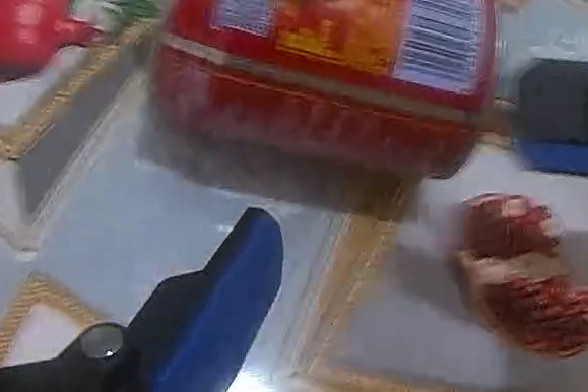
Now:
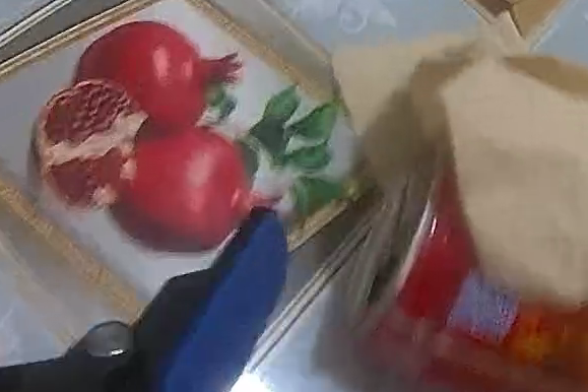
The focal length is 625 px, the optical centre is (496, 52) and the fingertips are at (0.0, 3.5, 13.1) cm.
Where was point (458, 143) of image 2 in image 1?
out of view
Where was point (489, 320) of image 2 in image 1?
[248, 17]
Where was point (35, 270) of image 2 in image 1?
out of view
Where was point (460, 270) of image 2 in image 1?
out of view
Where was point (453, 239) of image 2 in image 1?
out of view
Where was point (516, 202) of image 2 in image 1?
out of view
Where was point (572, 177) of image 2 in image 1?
out of view
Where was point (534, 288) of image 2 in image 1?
out of view
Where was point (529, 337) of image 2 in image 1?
[292, 33]
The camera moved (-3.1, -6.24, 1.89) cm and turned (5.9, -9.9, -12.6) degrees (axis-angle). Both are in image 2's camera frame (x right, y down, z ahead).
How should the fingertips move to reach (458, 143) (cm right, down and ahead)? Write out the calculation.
Match in image 1: out of view, so can't triangulate
Depth by eye ≈ 13.3 cm
Right of the camera = (x - centre x) * depth / focal length = (458 - 496) * 13.3 / 625 = -0.8 cm
Down from the camera = (y - centre y) * depth / focal length = (143 - 52) * 13.3 / 625 = 1.9 cm
From the fingertips = (right, down, depth) - fingertips = (-0.8, 1.9, 13.3) - (0.0, 3.5, 13.1) = (-0.8, -1.6, 0.2) cm
Is that point where the fingertips would close? maybe
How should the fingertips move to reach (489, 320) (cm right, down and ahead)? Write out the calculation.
Match in image 1: (248, 17)
Lens distortion: too large to triangulate
Depth by eye ≈ 13.0 cm
Right of the camera ≈ -0.2 cm
Down from the camera ≈ 6.0 cm
From the fingertips = (right, down, depth) - fingertips = (-0.2, 6.0, 13.0) - (0.0, 3.5, 13.1) = (-0.2, 2.5, -0.1) cm
Is that point where the fingertips would close? no
